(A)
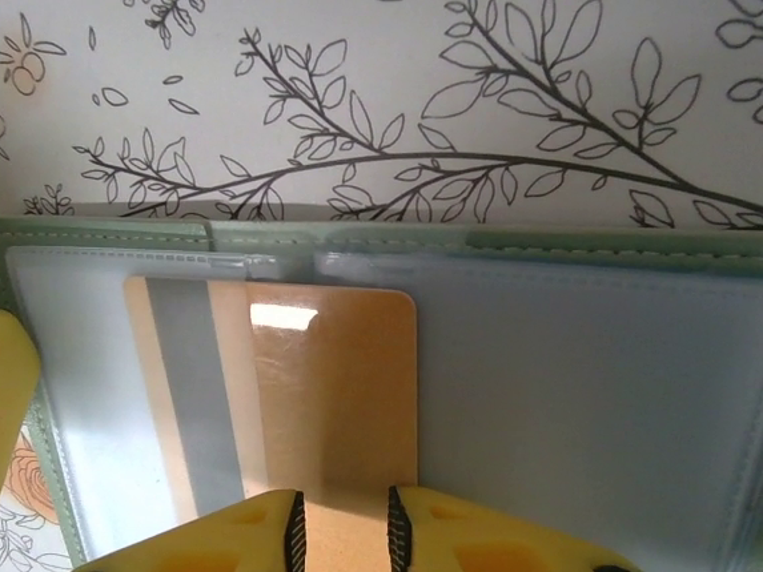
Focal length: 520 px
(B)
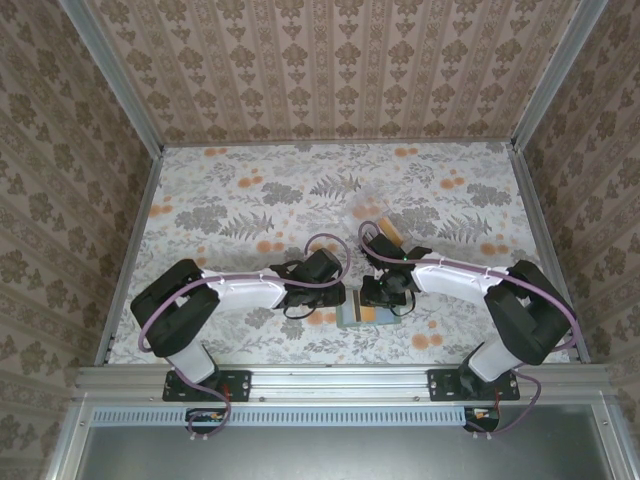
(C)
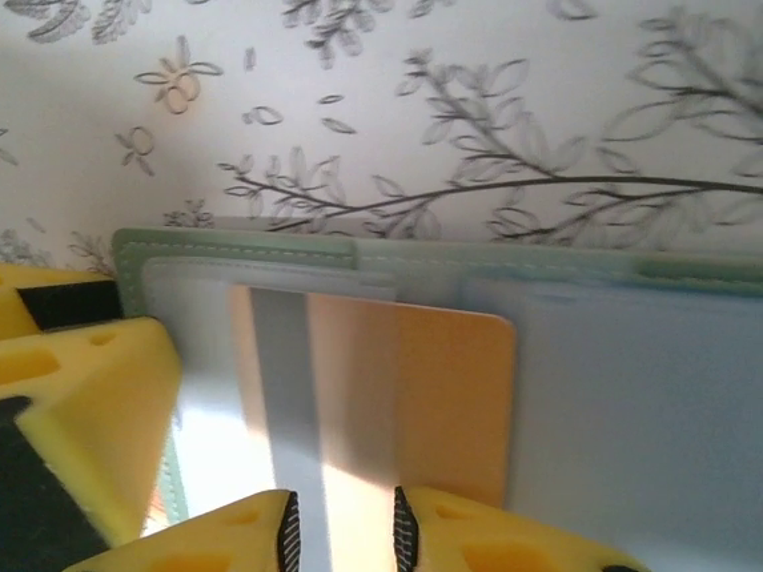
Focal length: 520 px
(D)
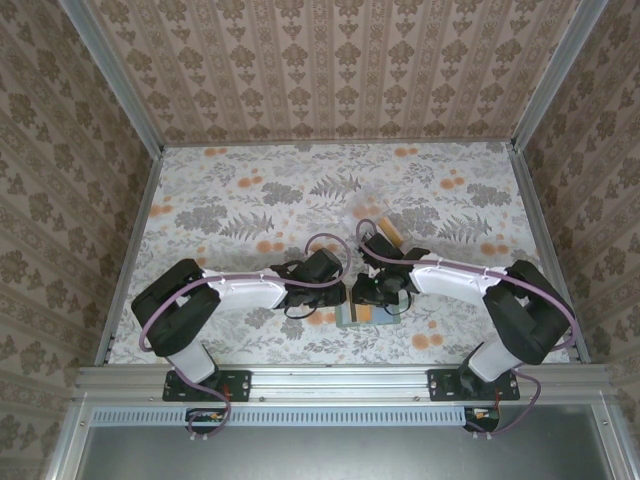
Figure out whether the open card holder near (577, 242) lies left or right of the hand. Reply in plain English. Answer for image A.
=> From what I can see, right.
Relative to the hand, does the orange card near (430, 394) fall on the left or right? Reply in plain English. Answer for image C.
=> Right, as far as I can tell.
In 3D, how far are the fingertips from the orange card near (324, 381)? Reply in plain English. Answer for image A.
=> Estimated at 0.9 inches.
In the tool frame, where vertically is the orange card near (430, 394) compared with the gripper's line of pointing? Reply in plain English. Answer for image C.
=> 0.8 inches up in the tool frame.
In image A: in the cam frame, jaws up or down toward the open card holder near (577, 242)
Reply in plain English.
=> Should be up.
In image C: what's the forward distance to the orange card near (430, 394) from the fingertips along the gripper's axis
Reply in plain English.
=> Looks like 0.2 inches.
